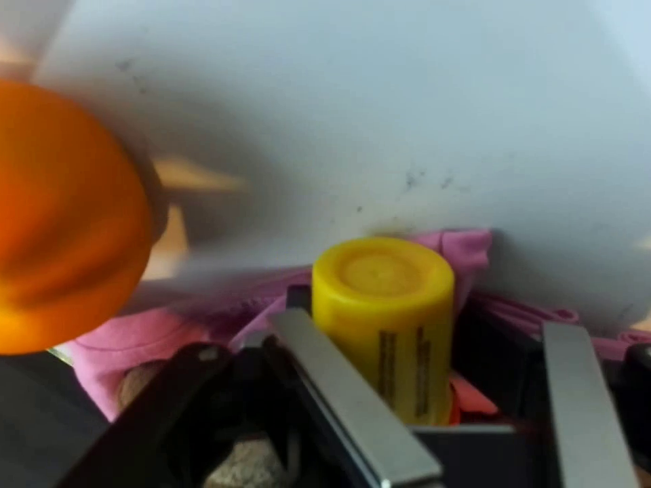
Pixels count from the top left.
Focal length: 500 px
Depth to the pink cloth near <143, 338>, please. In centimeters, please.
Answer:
Approx. 16.2 cm
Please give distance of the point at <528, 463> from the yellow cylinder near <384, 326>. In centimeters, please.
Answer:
Approx. 4.2 cm
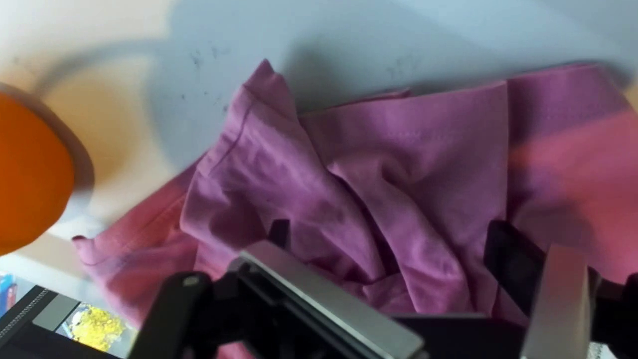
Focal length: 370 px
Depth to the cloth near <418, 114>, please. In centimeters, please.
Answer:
Approx. 13.8 cm
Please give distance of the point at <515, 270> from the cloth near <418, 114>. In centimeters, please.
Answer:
Approx. 7.0 cm
